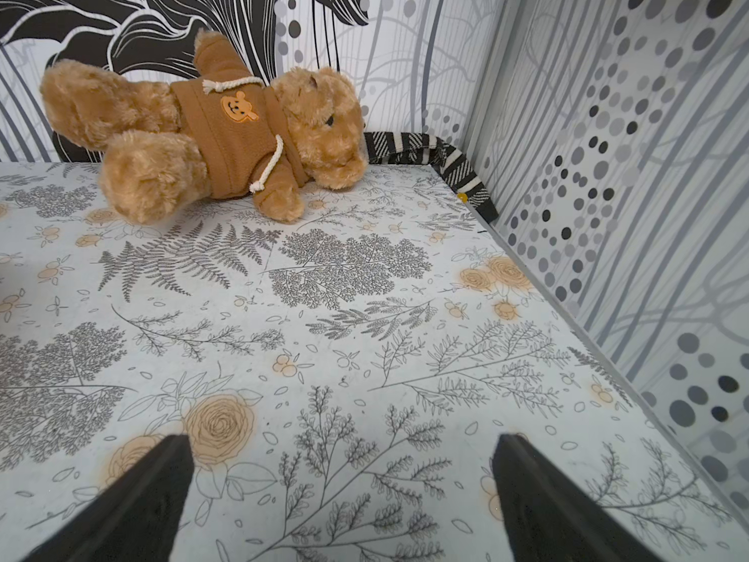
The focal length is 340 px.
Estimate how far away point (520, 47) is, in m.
0.420
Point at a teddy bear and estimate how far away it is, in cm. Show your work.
Location: (222, 135)
Opposite edges: (52, 128), (362, 125)
Apparent size = sqrt((362 - 52)^2 + (128 - 125)^2) = 310 px
Actual size ≈ 28.9 cm
Depth = focal length * actual size / apparent size = 340 * 28.9 / 310 = 31.7 cm
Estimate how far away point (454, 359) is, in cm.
24.6
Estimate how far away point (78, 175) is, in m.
0.393
